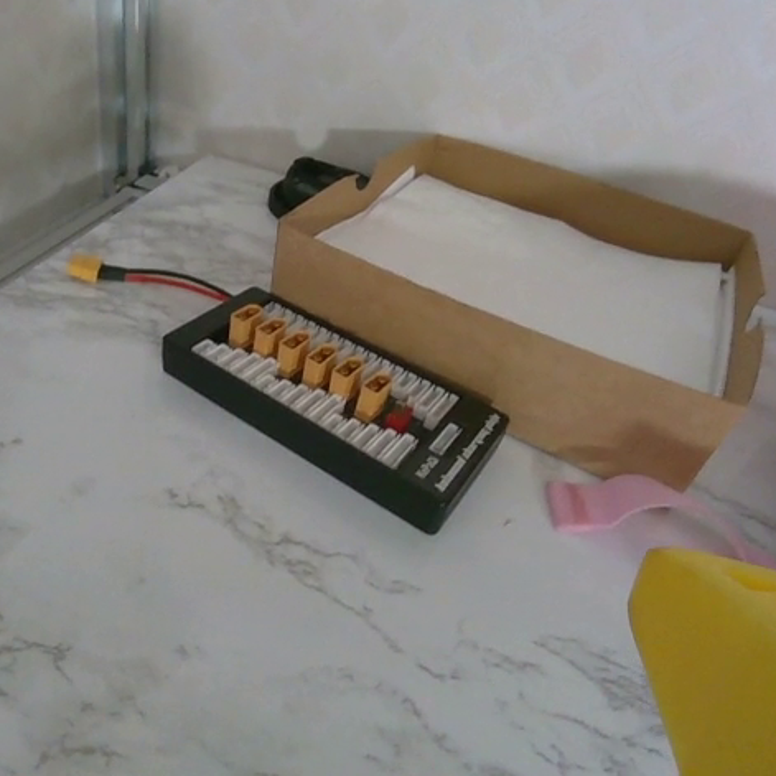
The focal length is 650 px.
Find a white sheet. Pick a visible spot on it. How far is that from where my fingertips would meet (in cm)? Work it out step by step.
Where the fingertips would meet: pixel (307, 578), depth ≈ 9.5 cm
White sheet: pixel (534, 274), depth ≈ 34.4 cm
Ahead = object depth - fingertip depth = 34.4 - 9.5 = 24.9 cm
Right of the fingertips ≈ 12.4 cm
Down from the fingertips ≈ -8.5 cm
Distance = sqrt(ahead^2 + right^2 + down^2) = sqrt(24.9^2 + 12.4^2 + (-8.5)^2) = 29.1 cm
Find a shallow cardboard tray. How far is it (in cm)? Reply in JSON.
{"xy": [501, 373], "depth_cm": 27.9}
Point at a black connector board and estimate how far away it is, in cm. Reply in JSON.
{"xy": [336, 406], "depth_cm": 27.0}
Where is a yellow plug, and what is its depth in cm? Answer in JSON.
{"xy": [84, 271], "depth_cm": 35.0}
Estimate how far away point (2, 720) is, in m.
0.173
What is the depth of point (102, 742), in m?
0.173
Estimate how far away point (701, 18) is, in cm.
36.6
